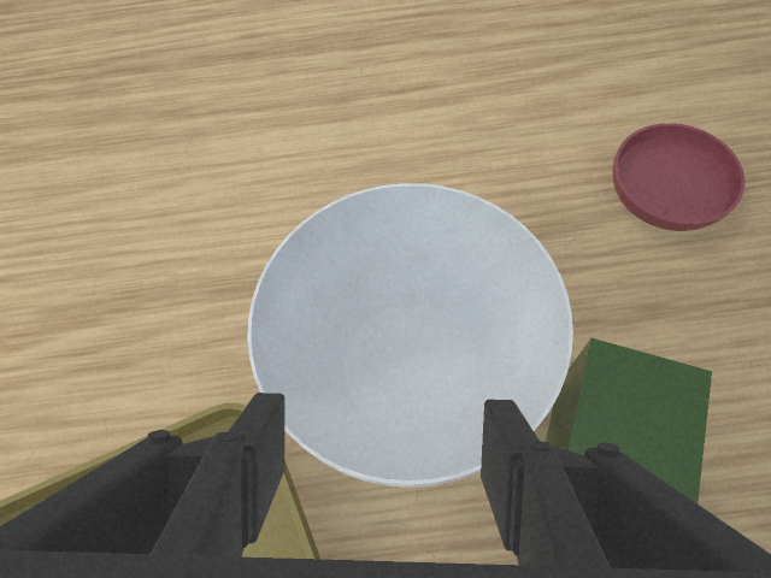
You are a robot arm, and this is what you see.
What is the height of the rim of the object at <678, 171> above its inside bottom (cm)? 1 centimetre
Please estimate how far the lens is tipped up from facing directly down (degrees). 26 deg
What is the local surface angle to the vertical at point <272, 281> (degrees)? 4 deg
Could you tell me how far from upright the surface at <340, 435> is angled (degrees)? 38 deg
